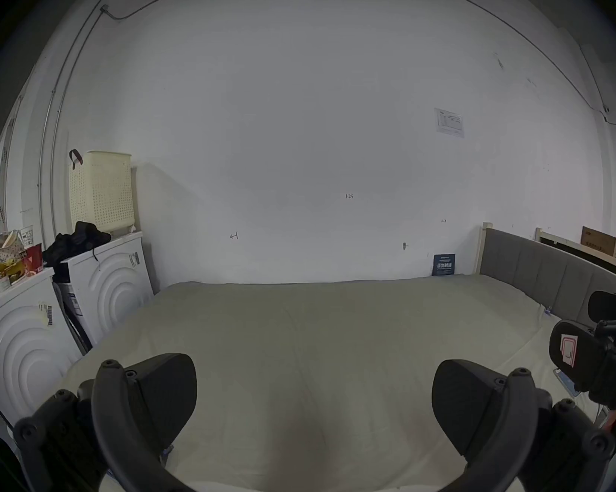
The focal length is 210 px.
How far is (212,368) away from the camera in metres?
0.51

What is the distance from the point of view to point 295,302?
3.055ft

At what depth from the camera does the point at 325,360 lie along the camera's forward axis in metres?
0.55

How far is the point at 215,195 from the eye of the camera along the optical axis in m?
1.11

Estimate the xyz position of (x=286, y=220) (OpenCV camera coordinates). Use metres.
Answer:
(-0.117, -0.138, 1.145)

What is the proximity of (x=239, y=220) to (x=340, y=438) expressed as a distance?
3.565 ft

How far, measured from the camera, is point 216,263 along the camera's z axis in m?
1.20

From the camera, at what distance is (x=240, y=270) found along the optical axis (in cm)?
120.5

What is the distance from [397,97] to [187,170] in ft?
4.23

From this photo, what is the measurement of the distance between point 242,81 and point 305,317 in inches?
51.44

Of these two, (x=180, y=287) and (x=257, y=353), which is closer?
(x=257, y=353)

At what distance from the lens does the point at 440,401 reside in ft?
0.22

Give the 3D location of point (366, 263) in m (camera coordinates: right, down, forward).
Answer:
(0.337, 0.099, 1.195)

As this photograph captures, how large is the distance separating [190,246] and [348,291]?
3.153 ft

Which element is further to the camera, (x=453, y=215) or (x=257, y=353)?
(x=453, y=215)

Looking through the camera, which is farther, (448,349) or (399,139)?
(399,139)

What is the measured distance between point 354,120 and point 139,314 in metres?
1.47

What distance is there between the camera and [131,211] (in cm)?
102.5

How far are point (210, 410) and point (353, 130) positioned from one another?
1.31 meters

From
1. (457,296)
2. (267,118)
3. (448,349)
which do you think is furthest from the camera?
(267,118)

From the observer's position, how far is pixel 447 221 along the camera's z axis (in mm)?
1135

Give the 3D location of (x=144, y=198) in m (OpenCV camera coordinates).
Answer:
(-1.062, -0.329, 1.100)

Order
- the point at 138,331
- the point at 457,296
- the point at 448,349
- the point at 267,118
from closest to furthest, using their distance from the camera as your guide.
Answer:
the point at 448,349 < the point at 138,331 < the point at 457,296 < the point at 267,118
